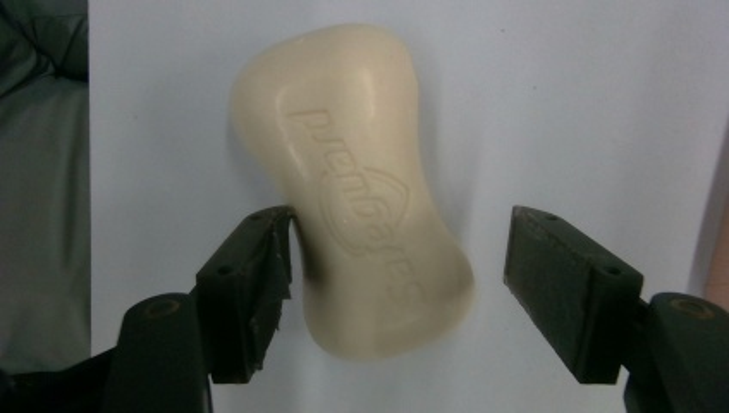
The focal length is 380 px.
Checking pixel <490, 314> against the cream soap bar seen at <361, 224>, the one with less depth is the cream soap bar seen at <361, 224>.
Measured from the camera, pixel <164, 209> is 12.4 cm away.
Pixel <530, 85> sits 12.2 cm from the camera.
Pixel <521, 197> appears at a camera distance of 13.0 cm.
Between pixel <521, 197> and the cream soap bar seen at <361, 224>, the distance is 6.3 cm.
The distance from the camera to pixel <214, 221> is 12.6 cm.
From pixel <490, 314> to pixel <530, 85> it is 8.2 cm.
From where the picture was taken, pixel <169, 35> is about 11.4 cm away.
